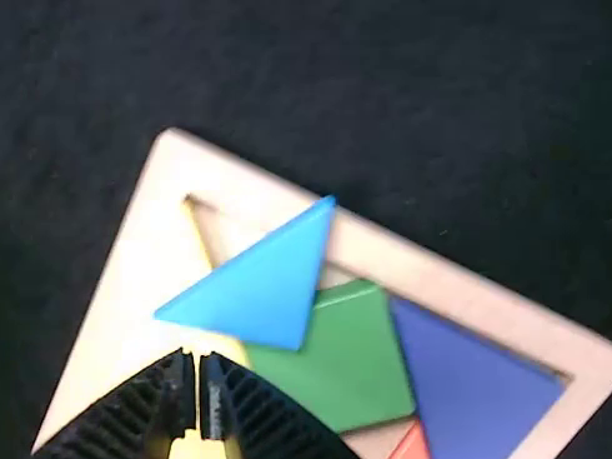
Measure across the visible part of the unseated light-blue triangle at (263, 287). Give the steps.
Physical size ≈ 2.8 cm
Opposite edges: (240, 252), (303, 346)
Apparent size = √((303 − 240)² + (346 − 252)²) = 113 px
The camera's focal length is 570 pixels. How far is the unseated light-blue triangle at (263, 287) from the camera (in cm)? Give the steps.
Depth = focal length × physical size / apparent size = 570 × 2.8 / 113 = 14.1 cm
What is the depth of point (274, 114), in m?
0.13
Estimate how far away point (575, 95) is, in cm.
12.8
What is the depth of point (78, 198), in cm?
14.4
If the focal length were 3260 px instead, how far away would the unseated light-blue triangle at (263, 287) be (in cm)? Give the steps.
Depth = focal length × physical size / apparent size = 3260 × 2.8 / 113 = 80.8 cm
